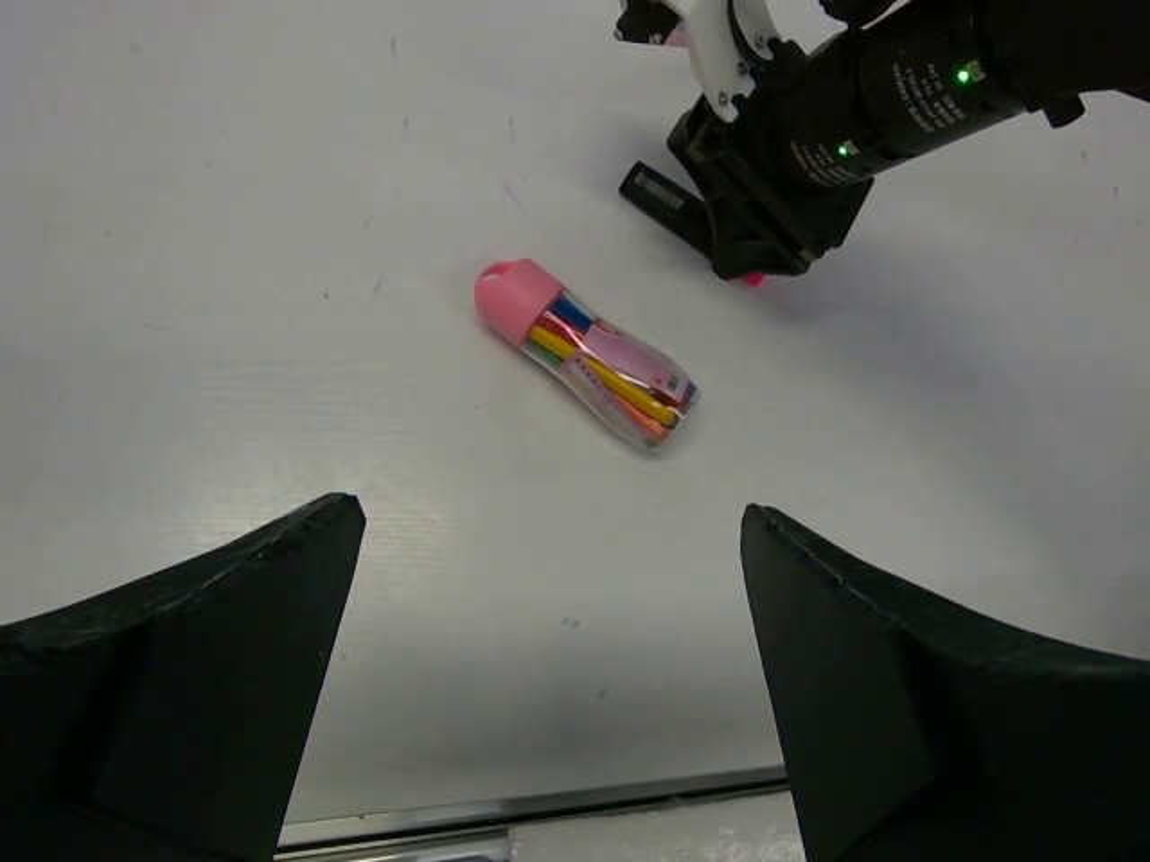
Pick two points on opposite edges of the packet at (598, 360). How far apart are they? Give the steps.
True size: about 13.2 cm
Opposite edges: (485, 267), (678, 426)
Size in the image = sqrt((678 - 485)^2 + (426 - 267)^2) = 250 px
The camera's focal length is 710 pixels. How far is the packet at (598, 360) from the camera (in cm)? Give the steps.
Depth = focal length * true size / size in the image = 710 * 13.2 / 250 = 37.5 cm
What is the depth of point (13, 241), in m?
0.355
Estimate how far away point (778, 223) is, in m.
0.351
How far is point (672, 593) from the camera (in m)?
0.387
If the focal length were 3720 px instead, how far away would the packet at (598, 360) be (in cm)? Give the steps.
Depth = focal length * true size / size in the image = 3720 * 13.2 / 250 = 196.4 cm
